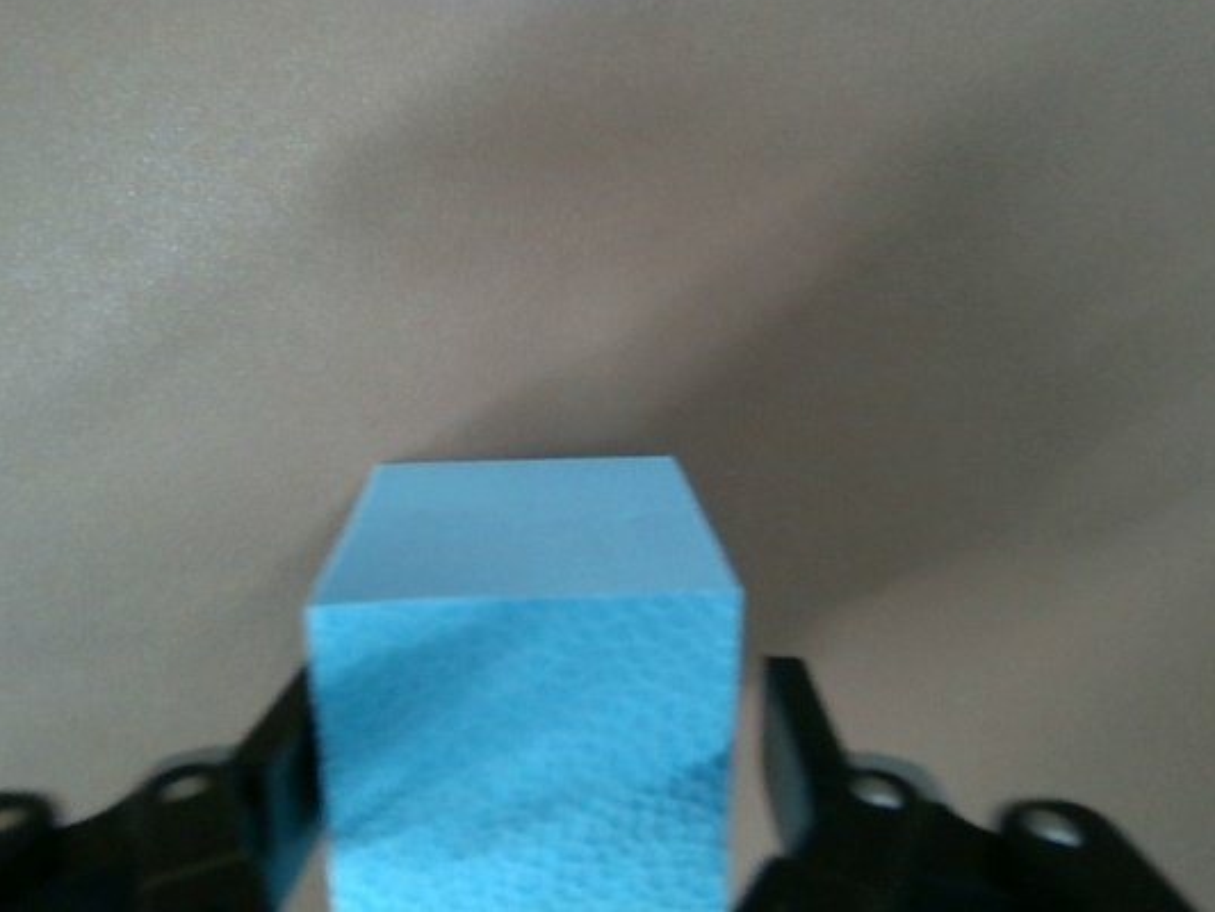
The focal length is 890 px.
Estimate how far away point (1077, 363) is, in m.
0.184
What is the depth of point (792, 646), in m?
0.193
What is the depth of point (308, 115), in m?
0.159
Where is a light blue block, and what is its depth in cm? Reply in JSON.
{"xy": [523, 621], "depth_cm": 11.9}
